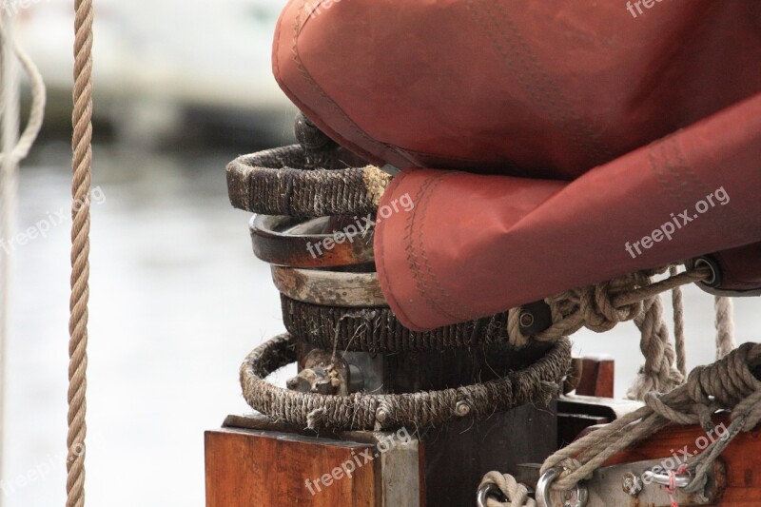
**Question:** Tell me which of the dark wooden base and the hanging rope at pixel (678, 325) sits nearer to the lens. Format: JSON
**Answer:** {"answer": "dark wooden base"}

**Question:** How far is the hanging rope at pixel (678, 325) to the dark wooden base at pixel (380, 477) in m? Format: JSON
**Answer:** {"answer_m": 0.45}

